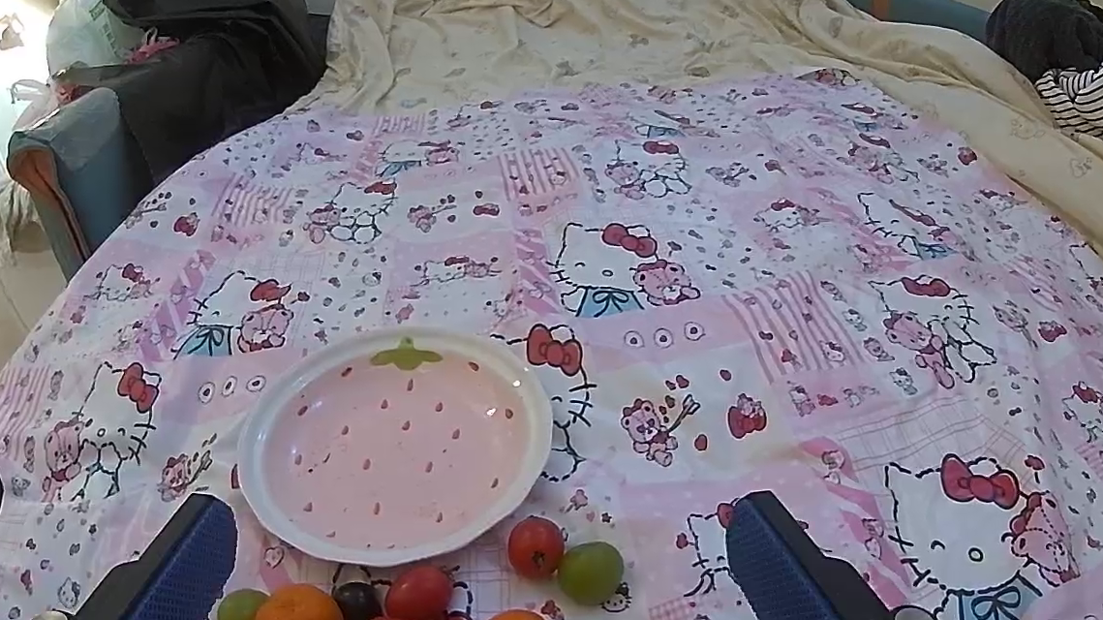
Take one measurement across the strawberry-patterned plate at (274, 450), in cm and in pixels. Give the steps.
Actual size ≈ 19.8 cm
Edges: (239, 481), (551, 412)
Size in pixels = √((551 − 239)² + (481 − 412)²) = 320 px
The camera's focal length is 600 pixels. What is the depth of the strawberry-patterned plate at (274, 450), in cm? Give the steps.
Depth = focal length × actual size ÷ size in pixels = 600 × 19.8 ÷ 320 = 37.1 cm
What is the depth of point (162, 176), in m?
0.71
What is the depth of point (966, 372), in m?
0.32
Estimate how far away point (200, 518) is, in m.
0.10
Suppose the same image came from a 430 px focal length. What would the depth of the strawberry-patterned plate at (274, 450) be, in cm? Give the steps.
Depth = focal length × actual size ÷ size in pixels = 430 × 19.8 ÷ 320 = 26.6 cm
